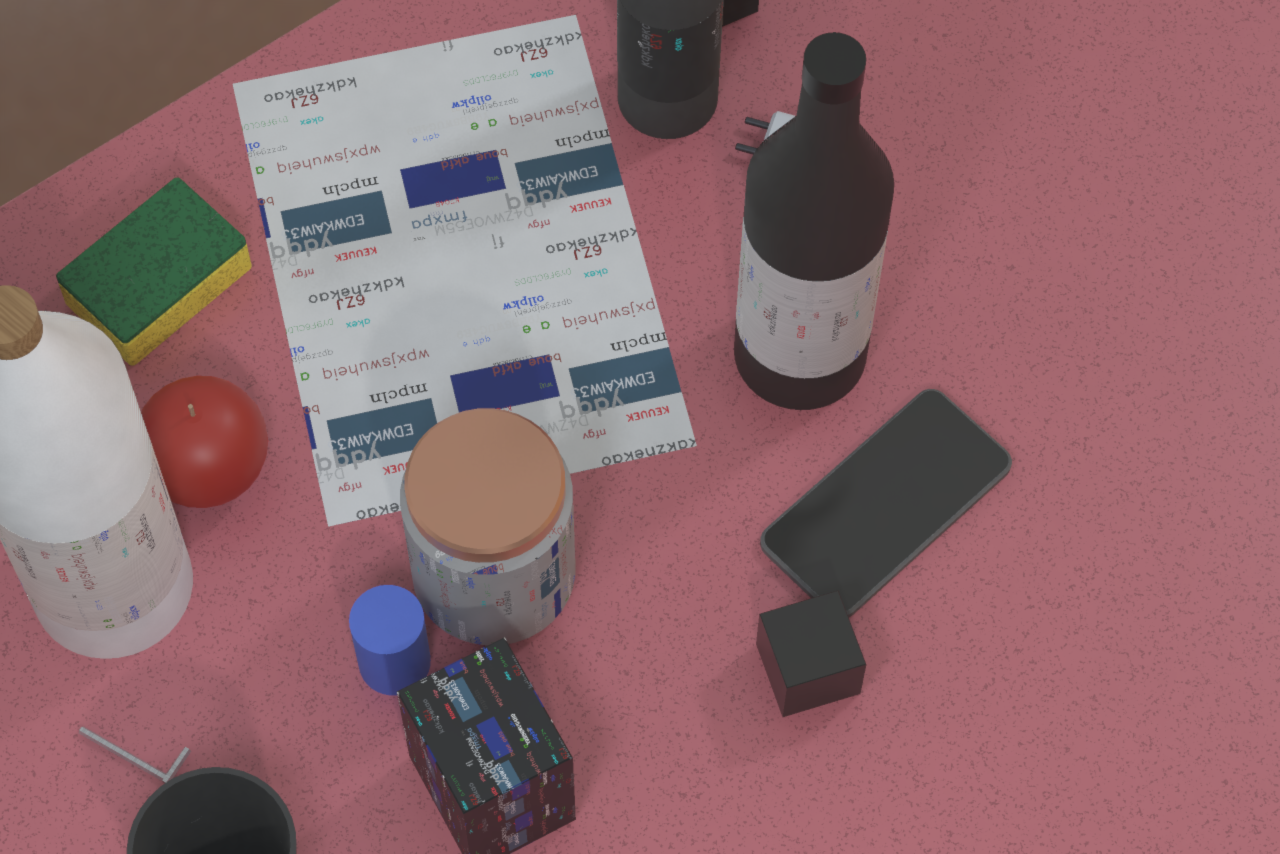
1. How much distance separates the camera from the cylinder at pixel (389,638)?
Maybe 1.51 m.
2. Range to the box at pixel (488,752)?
1.45 m from the camera.
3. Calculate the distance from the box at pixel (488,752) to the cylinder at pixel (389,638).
It comes to 0.10 m.
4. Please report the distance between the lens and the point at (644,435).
Around 1.63 m.
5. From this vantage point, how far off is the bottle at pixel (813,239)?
Maybe 1.47 m.
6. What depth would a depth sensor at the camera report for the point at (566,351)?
Close to 1.66 m.
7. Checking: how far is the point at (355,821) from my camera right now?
That's 1.53 m.
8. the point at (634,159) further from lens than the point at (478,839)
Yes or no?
yes
